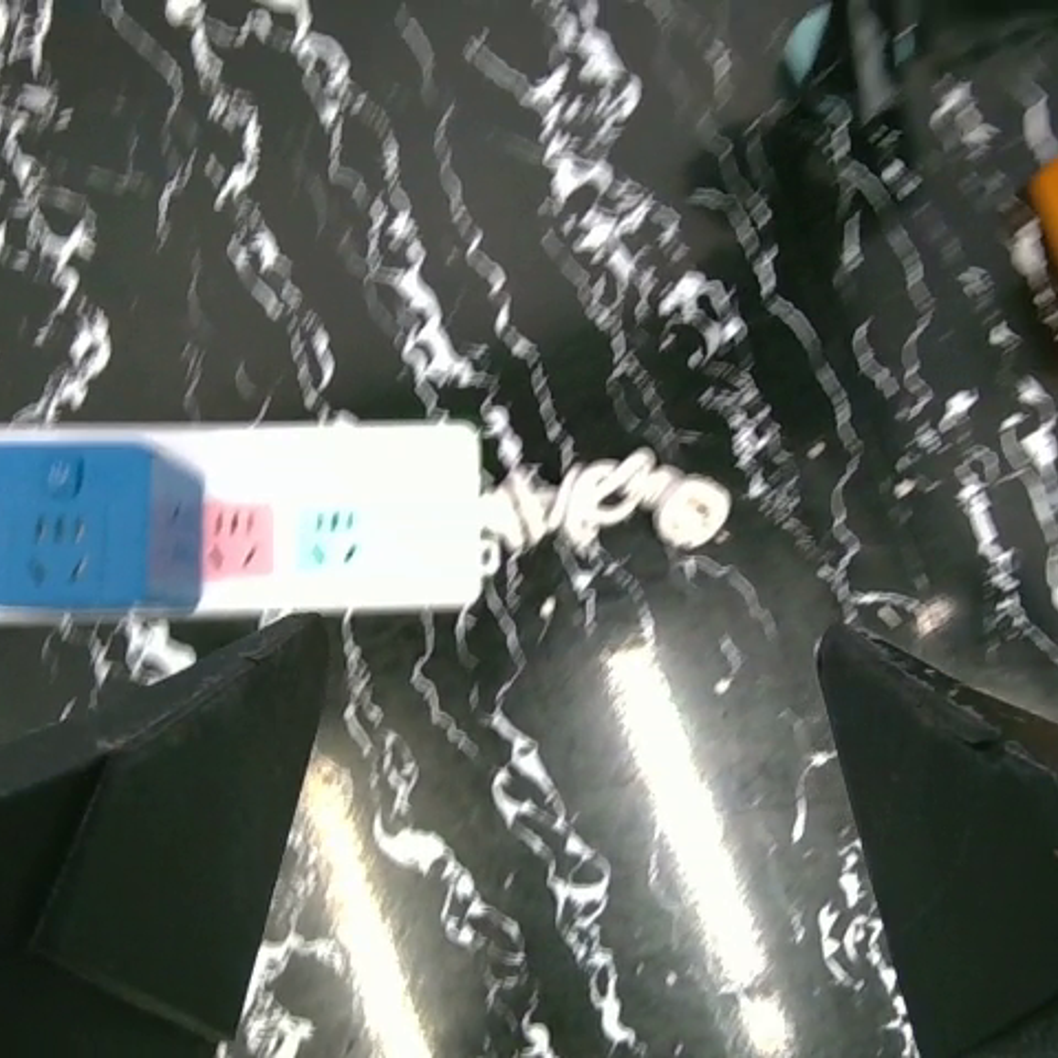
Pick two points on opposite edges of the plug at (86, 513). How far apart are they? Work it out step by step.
Actual size ≈ 5.8 cm
Edge pixels: (85, 609), (88, 444)
Size in pixels = √((88 - 85)² + (609 - 444)²) = 165 px
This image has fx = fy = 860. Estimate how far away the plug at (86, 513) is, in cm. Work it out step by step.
Distance = focal length · actual size / size in pixels = 860 · 5.8 / 165 = 30.2 cm
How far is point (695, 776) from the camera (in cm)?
39.9
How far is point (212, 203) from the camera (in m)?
0.412
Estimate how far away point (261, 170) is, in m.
0.417
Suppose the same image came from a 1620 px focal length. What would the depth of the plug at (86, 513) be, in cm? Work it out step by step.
Distance = focal length · actual size / size in pixels = 1620 · 5.8 / 165 = 56.9 cm
